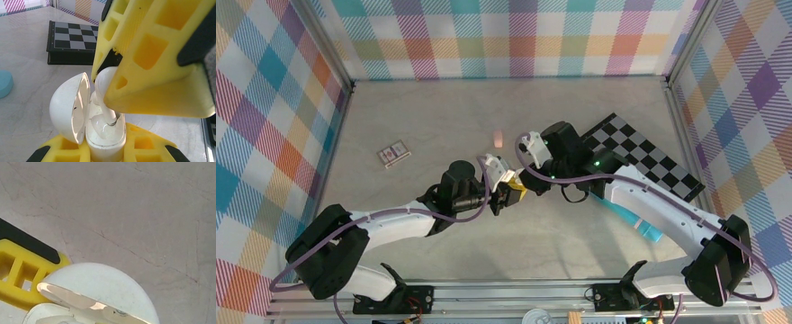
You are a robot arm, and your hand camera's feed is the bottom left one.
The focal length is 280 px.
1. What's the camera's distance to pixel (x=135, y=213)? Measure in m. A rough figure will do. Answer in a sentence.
In this image, the depth of pixel (x=135, y=213) is roughly 0.29m.
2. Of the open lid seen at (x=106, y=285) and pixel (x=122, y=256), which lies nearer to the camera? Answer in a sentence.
Between the open lid seen at (x=106, y=285) and pixel (x=122, y=256), the one closer to the camera is the open lid seen at (x=106, y=285).
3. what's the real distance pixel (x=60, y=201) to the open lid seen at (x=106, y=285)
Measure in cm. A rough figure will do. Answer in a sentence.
The vector from pixel (x=60, y=201) to the open lid seen at (x=106, y=285) has a length of 22cm.
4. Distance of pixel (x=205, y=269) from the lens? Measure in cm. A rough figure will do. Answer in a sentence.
Looking through the camera, pixel (x=205, y=269) is about 28cm away.
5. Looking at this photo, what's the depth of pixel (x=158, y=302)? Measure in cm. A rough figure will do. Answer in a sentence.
The estimated depth of pixel (x=158, y=302) from the camera is 27cm.
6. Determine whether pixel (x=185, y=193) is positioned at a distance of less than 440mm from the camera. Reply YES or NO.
YES
